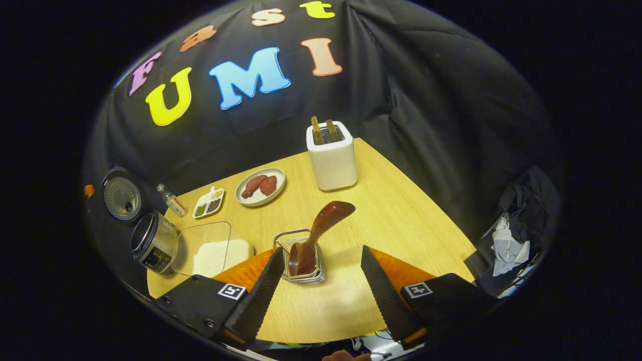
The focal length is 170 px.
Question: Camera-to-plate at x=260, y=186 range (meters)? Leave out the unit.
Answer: 0.559

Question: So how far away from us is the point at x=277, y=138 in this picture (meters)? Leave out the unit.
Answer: 0.783

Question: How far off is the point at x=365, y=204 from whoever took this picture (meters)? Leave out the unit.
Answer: 0.416

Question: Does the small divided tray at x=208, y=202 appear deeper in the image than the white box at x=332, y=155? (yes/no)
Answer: yes

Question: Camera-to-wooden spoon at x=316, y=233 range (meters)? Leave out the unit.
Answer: 0.210

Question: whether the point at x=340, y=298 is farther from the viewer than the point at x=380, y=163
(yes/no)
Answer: no

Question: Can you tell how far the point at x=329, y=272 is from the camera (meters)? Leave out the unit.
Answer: 0.286

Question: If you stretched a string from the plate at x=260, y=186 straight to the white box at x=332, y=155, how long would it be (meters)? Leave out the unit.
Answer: 0.306

